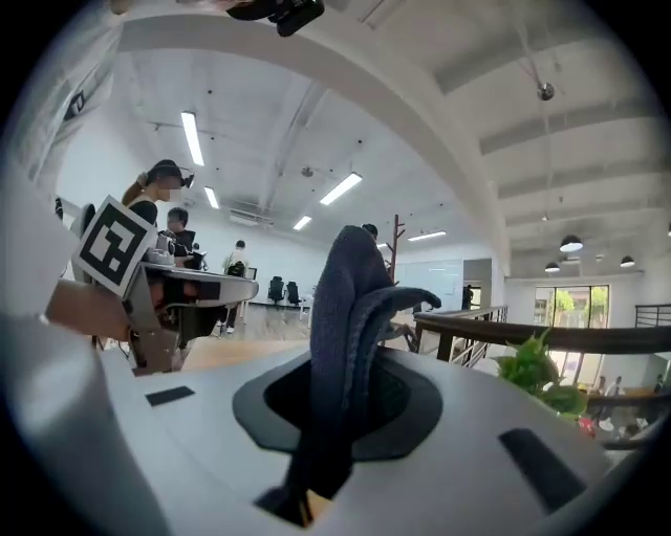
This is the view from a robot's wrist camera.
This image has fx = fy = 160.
Can you estimate how far the spot at pixel (475, 247) is from the spot at pixel (306, 246)? Measure in m.
5.57 m
From the camera, how far is the spot at pixel (397, 164)? Measure in m.
2.84 m
Can you tell how far the spot at pixel (475, 247) is from the camera? Measure in m.
3.63 m
Which is more close to camera, the spot at pixel (214, 341) or the spot at pixel (257, 224)?
The spot at pixel (214, 341)
